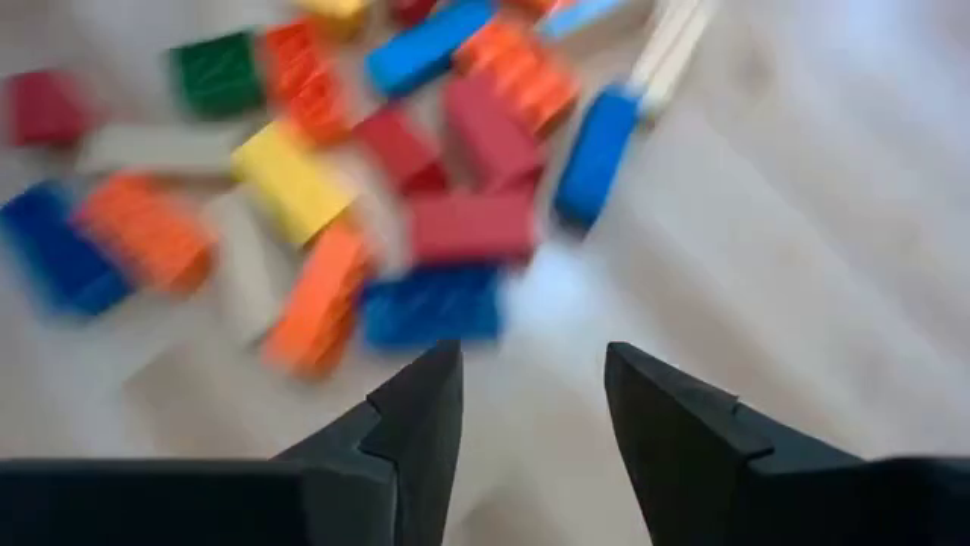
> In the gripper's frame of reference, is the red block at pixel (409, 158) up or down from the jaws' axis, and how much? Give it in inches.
1.0 up
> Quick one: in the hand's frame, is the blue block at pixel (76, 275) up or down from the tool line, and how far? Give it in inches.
0.9 down
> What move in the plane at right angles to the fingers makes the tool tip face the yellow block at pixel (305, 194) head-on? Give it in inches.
3.9 left and 0.5 up
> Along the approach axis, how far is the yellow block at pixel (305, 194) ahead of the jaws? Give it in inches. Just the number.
5.1
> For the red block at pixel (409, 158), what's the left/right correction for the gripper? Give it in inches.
2.0 left
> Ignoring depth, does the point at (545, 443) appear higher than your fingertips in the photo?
no
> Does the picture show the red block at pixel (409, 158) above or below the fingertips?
above
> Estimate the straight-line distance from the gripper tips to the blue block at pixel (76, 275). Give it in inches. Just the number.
9.4
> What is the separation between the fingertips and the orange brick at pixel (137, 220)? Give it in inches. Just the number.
8.9
